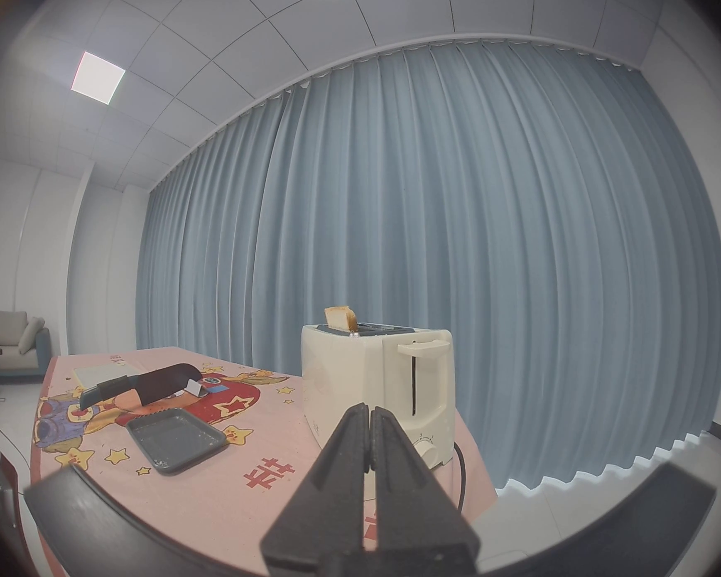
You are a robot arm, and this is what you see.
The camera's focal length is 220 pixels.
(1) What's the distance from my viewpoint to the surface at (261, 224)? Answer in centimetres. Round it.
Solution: 128
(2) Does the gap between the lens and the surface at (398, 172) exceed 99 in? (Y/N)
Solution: N
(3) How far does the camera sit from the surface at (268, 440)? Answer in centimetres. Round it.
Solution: 25
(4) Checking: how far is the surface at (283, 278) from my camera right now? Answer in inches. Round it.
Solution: 47
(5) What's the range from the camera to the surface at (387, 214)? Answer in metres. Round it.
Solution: 1.02
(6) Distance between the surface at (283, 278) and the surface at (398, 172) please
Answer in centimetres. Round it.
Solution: 86
